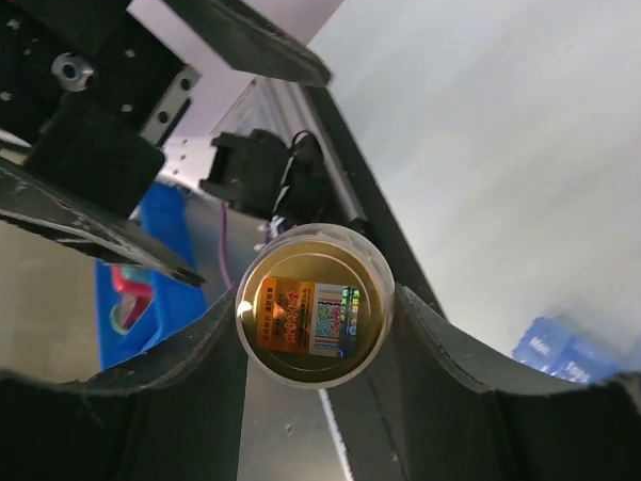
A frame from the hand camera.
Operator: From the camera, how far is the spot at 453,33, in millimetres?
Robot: Around 447 millimetres.
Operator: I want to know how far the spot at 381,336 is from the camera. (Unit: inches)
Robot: The depth is 4.4 inches.
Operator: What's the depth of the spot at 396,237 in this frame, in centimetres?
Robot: Roughly 44.1 centimetres.
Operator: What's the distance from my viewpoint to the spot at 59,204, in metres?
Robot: The spot at 59,204 sits about 0.150 metres away.
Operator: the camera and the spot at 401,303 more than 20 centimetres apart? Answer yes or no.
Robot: no
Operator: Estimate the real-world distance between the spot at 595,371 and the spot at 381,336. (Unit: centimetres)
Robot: Looks like 24.2 centimetres.
